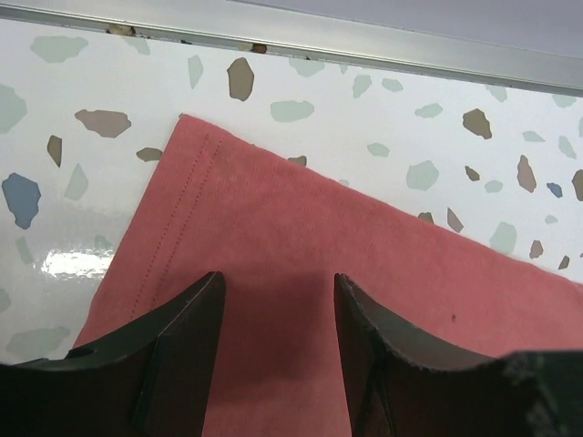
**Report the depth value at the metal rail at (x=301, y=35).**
17.4 cm

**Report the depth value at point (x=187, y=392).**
9.4 cm

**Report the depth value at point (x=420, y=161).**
18.1 cm

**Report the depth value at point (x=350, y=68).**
17.7 cm

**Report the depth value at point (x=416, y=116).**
18.3 cm

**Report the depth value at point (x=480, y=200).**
18.7 cm

